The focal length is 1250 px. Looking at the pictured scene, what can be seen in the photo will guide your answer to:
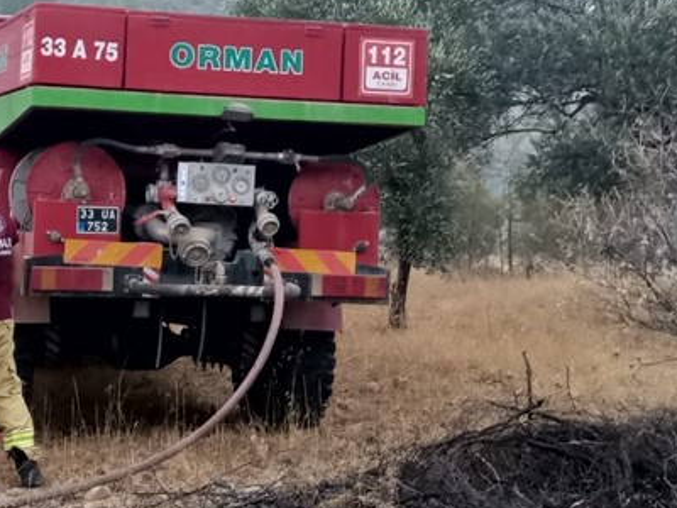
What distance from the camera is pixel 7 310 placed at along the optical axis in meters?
5.79

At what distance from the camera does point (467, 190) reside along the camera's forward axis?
19.4 m

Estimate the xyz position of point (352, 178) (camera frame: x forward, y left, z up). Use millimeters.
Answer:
(7382, -67, 438)

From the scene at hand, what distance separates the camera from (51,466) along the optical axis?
6.22 meters

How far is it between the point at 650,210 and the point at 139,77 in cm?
257

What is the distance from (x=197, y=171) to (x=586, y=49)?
8.45 meters

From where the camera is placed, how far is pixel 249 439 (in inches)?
280

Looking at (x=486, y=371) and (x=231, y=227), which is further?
(x=486, y=371)

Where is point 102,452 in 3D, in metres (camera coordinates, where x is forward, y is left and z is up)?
(6.63, 1.26, -1.07)

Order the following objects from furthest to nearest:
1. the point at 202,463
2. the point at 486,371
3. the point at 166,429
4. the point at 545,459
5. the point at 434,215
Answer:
the point at 434,215 → the point at 486,371 → the point at 166,429 → the point at 202,463 → the point at 545,459

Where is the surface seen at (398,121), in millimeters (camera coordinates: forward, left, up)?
(7068, -312, 735)

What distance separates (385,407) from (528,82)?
719 centimetres

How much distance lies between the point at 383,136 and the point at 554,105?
807 centimetres

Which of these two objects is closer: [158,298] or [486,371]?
[158,298]

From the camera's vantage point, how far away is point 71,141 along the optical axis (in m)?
6.72

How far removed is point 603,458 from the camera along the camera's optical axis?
4973 millimetres

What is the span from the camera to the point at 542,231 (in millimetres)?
19050

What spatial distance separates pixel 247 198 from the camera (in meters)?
7.01

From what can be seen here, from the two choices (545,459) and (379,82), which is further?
(379,82)

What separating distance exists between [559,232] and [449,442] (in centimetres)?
1192

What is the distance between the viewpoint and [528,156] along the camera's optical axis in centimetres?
1549

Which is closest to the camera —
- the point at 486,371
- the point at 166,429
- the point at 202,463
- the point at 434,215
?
the point at 202,463

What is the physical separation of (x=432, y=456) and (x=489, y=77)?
10.1 meters
